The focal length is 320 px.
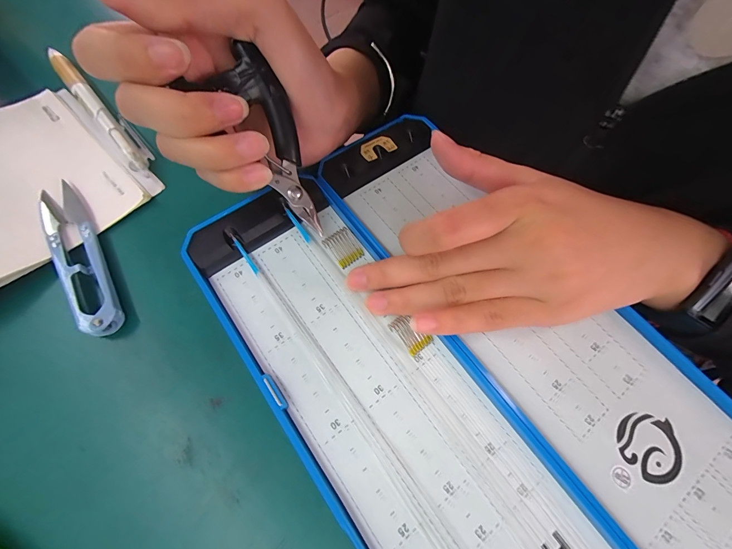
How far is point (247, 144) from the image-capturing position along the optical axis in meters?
0.138

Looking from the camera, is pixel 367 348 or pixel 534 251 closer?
pixel 534 251

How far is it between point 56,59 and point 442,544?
1.249ft

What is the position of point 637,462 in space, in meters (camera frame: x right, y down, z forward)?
(0.123, 0.086, 0.145)

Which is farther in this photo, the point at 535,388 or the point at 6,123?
the point at 6,123

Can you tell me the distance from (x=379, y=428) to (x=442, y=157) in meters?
0.141

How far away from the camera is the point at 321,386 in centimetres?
15.6

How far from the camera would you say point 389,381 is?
0.517 ft

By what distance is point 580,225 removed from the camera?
13.8cm

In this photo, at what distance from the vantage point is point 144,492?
141 millimetres

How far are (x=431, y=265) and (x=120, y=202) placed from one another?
19.3cm

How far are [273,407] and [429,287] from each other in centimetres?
9.2

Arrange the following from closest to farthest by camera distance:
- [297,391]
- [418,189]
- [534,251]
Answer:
[534,251] < [297,391] < [418,189]

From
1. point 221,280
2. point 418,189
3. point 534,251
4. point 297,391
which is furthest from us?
point 418,189

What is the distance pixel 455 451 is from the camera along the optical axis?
146 mm

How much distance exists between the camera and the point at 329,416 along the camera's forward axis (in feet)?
0.497

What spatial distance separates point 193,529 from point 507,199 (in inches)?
7.63

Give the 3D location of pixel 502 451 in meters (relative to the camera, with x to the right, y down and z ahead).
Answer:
(0.063, 0.081, 0.146)

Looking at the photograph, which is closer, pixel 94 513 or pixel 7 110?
pixel 94 513

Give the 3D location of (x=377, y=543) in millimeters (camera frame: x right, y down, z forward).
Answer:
(5, 112, 133)

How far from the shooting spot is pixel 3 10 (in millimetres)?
292

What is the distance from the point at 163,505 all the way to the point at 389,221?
0.578 feet

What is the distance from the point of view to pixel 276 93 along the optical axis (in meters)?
0.152
